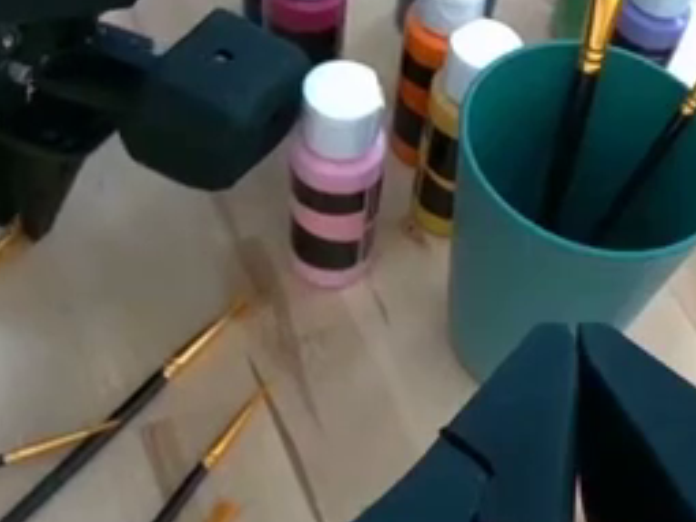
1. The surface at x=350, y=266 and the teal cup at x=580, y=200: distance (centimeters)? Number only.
9.6
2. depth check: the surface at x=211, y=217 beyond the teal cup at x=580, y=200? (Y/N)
Y.
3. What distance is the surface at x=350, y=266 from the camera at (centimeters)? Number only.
36.0
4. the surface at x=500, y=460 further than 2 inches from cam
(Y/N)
Y.
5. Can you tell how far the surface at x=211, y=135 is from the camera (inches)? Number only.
11.1
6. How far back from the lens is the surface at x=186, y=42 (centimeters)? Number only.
29.8
